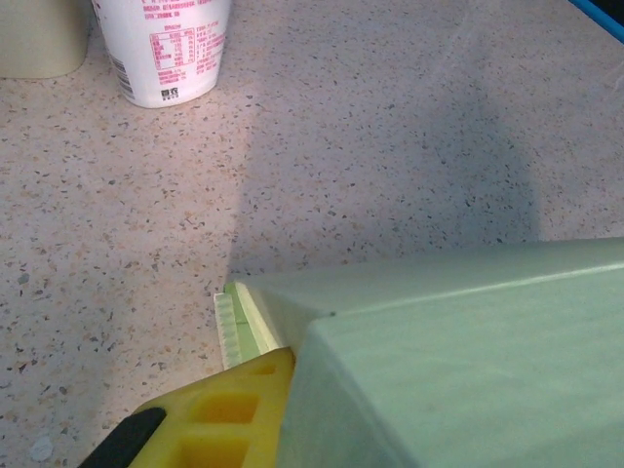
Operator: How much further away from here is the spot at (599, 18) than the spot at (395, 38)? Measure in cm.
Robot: 16.9 centimetres
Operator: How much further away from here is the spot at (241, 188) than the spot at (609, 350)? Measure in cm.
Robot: 15.5 centimetres
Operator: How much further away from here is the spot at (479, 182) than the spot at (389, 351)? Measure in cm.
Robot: 20.8 centimetres
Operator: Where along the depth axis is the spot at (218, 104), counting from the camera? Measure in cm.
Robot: 25.1 centimetres
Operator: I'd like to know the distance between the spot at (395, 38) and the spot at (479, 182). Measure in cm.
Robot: 17.1 centimetres
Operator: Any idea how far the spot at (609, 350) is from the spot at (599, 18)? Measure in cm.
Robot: 65.2 centimetres
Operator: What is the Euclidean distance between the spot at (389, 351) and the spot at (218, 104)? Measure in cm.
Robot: 23.0 centimetres
